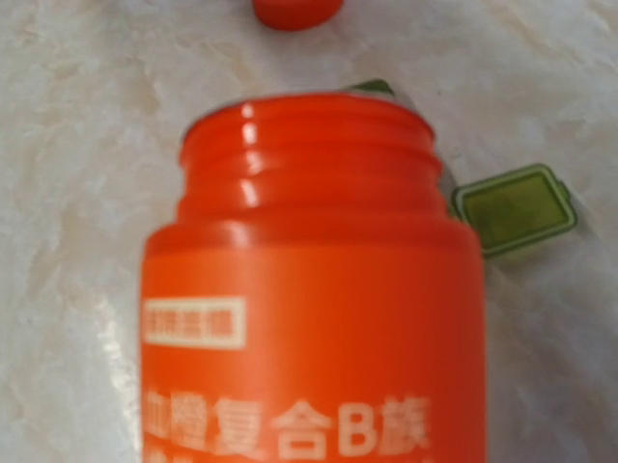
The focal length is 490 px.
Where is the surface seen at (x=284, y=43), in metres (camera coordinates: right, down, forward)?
(-0.011, -0.100, 0.252)

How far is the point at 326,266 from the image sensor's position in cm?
5.1

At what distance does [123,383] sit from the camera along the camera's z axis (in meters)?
0.181

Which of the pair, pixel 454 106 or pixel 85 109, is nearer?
pixel 454 106

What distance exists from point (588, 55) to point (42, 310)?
0.287m

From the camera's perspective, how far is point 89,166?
0.235 metres

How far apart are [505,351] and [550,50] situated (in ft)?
0.509

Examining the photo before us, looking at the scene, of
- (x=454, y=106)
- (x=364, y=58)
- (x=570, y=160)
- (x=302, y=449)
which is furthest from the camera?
(x=364, y=58)

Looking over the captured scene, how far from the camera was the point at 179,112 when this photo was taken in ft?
0.791

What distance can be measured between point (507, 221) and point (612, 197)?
60 mm

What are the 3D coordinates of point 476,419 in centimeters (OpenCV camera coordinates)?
(2.2, 2.4, 5.9)

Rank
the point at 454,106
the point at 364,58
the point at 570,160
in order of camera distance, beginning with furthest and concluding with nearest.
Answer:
the point at 364,58 > the point at 454,106 > the point at 570,160

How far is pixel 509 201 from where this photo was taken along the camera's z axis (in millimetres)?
168

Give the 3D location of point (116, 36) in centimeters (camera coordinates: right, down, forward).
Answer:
(-11.6, -12.2, 28.2)

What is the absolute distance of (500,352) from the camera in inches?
6.45

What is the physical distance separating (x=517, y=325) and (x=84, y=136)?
224 mm

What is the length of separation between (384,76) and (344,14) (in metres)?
0.054

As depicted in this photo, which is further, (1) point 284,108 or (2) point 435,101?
(2) point 435,101

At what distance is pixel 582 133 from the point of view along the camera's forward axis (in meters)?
0.198

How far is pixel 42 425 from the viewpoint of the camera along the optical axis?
17.7cm

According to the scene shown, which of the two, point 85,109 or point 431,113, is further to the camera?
point 85,109

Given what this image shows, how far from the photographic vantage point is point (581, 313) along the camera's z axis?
0.540 feet

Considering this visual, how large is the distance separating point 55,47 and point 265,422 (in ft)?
1.053
